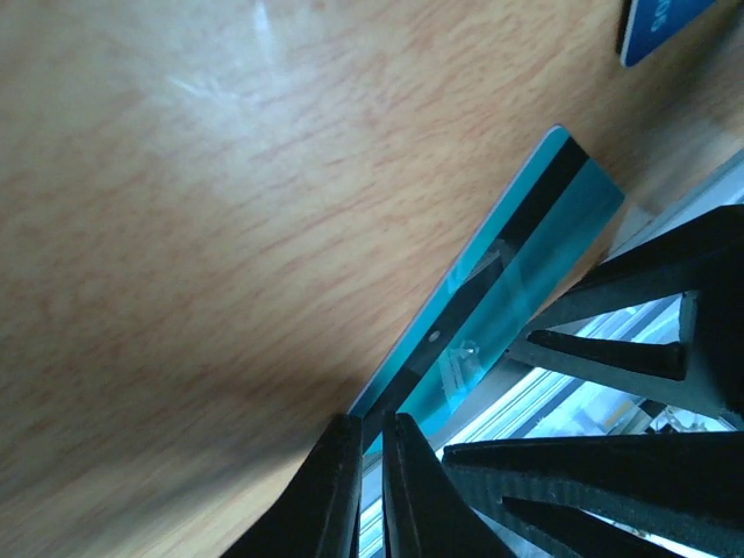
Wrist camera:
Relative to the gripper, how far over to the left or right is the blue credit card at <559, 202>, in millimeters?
Right by 38 mm.
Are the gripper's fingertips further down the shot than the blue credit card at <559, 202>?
Yes.
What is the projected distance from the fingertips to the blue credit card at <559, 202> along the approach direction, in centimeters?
1.8 cm.
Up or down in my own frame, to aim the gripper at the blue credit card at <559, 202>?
Up.
